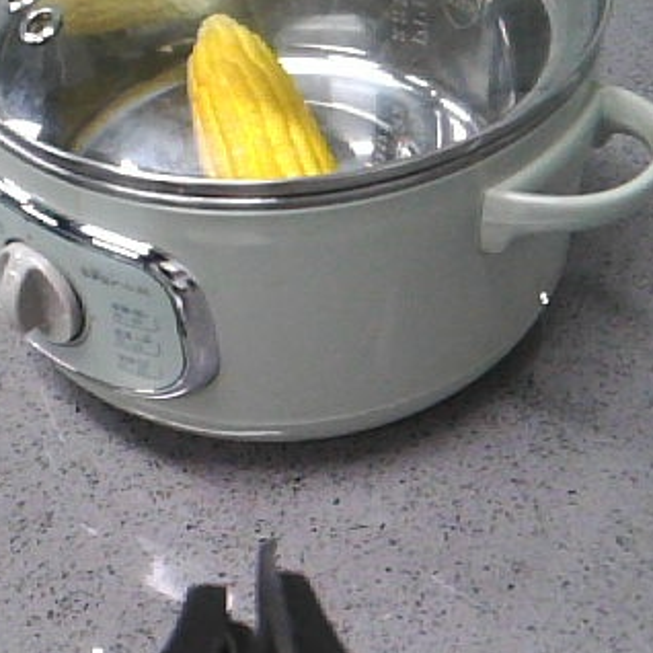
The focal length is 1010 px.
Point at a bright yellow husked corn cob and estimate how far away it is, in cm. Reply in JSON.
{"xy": [253, 124], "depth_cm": 39.8}
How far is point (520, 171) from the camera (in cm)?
32.0
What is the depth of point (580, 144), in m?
0.335
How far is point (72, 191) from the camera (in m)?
0.322
